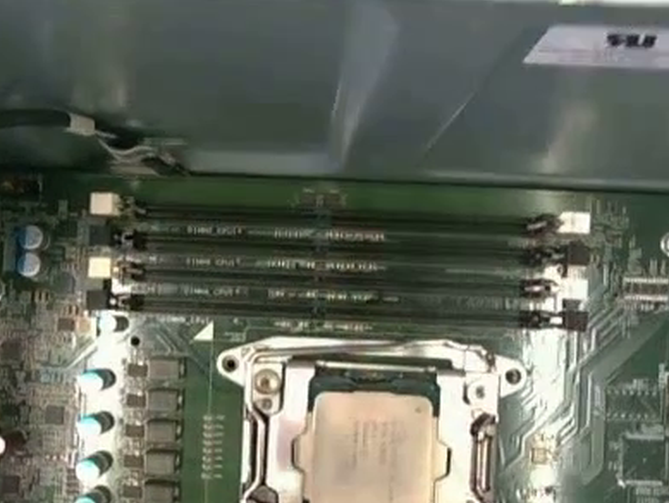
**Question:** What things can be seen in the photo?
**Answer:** A green circuit board with memory slots, a processor in a metal socket frame, capacitors, some cables and a metal case wall.

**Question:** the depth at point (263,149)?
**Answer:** It's 0.206 m away.

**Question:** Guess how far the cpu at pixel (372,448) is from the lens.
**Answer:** 0.218 m or so.

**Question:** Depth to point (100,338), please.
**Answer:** Its depth is about 0.222 m.

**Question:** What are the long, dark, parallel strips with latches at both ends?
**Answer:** Memory slots

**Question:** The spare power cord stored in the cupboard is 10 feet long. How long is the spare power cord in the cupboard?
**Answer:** The spare power cord is 10 feet long.

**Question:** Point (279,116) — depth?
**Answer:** Depth: 0.175 m.

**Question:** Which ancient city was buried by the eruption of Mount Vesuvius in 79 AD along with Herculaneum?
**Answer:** The city of Pompeii was buried by the eruption.

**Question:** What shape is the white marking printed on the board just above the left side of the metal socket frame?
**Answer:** Triangle

